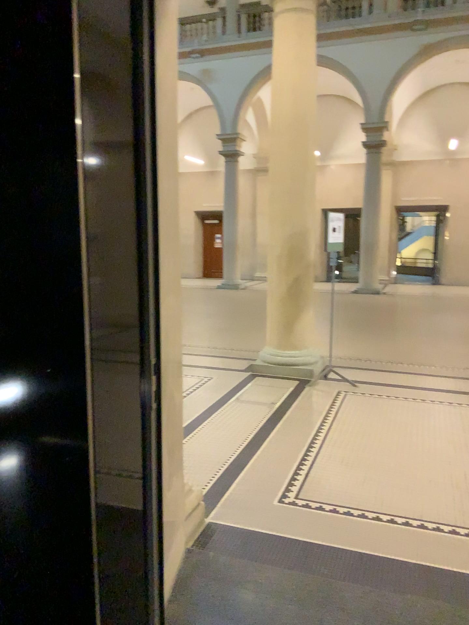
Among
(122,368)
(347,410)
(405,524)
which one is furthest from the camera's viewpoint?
(347,410)

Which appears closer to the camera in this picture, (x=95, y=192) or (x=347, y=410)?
(x=95, y=192)

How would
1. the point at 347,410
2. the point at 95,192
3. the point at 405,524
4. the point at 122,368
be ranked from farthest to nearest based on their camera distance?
the point at 347,410 > the point at 405,524 > the point at 122,368 > the point at 95,192

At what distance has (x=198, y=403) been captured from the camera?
4855 millimetres

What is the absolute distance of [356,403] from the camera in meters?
4.84

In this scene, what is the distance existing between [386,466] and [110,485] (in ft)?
5.93

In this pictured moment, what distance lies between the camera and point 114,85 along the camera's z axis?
5.28 feet

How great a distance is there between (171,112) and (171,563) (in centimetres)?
199

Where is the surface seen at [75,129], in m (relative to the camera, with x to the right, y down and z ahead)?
(-0.43, -0.48, 1.42)

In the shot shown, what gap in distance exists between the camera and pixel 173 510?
2.33 m

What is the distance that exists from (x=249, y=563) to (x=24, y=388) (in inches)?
59.1

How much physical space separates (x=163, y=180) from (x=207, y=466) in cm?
208

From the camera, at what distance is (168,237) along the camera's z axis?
2.23m

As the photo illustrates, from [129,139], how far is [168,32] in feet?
2.22

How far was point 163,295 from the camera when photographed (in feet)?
7.30

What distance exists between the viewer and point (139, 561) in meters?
1.94

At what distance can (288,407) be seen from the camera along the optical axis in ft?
15.4

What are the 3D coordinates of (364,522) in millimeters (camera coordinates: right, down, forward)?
(704, 1171, 2803)

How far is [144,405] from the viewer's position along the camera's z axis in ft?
6.03

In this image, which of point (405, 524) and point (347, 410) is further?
point (347, 410)

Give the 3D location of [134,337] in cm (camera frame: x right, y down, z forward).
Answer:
(-33, 11, 175)

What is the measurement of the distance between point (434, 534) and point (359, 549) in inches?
17.1

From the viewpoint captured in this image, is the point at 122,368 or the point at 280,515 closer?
the point at 122,368
